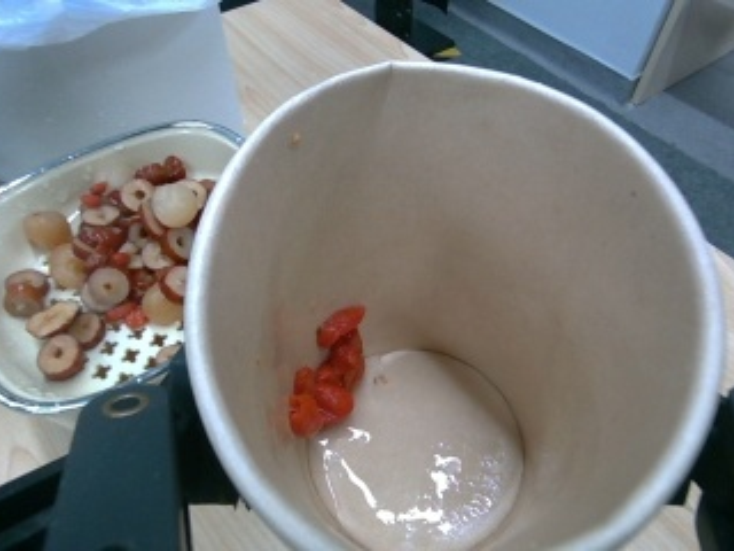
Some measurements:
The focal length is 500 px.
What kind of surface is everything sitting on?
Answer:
A light wooden tabletop
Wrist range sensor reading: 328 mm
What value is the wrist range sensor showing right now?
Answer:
328 mm
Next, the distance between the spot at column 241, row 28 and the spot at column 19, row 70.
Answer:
0.385m
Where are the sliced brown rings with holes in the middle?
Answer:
In the strainer-like tray
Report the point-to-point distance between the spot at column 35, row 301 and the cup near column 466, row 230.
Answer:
0.197m
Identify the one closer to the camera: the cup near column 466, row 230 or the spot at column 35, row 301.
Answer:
the cup near column 466, row 230
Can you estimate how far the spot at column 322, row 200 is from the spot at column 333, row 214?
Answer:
0.011m
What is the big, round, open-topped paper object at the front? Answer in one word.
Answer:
Cup
